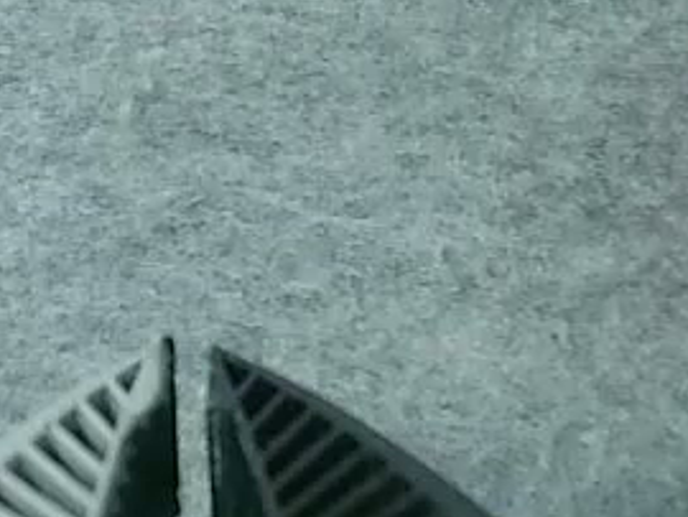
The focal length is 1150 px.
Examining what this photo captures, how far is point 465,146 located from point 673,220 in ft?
0.159

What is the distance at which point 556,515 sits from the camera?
21.5cm

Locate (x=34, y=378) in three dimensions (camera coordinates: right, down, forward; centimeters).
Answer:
(-6.2, 2.4, 22.9)

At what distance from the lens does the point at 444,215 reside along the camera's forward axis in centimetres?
25.3

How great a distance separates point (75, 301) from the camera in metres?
0.239

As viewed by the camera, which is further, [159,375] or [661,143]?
[661,143]

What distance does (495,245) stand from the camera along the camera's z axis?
249 mm

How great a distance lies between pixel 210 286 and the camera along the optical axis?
9.49 inches

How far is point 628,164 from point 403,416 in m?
0.082

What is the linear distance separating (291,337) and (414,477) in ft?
0.426

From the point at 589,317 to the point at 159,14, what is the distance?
12.8cm

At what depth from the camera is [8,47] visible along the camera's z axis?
273 millimetres

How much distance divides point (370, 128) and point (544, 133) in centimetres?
4.0

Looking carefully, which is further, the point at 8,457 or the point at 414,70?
the point at 414,70

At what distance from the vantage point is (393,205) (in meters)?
0.254

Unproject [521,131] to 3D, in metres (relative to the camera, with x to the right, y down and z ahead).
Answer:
(0.041, -0.030, 0.267)

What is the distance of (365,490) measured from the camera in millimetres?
105

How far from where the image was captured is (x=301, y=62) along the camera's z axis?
0.907 ft

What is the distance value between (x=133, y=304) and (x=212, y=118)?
0.170 ft

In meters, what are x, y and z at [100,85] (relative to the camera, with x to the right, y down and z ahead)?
(-0.057, -0.041, 0.267)
